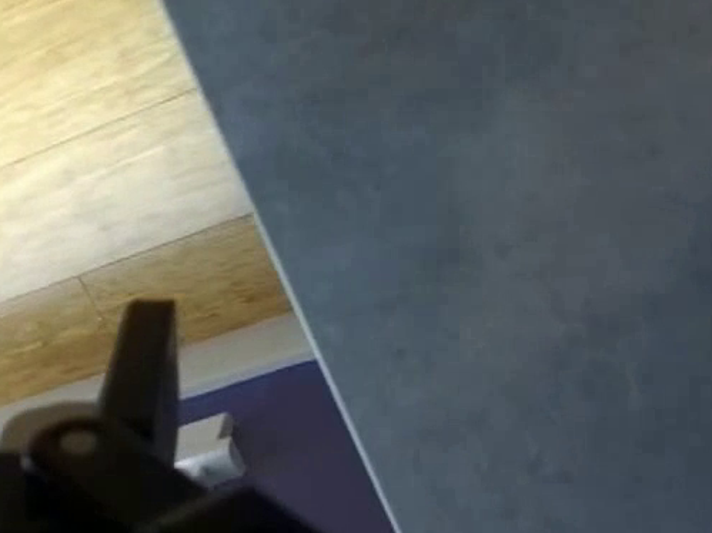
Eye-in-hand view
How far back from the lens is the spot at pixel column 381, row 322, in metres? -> 0.197 m
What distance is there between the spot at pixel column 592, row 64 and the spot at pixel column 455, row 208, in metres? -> 0.033 m
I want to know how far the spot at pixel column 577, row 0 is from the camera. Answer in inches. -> 6.5 in
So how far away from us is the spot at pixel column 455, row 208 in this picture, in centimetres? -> 18.4 cm
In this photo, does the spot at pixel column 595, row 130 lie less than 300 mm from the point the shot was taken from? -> yep
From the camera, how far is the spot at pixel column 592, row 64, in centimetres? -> 17.1 cm
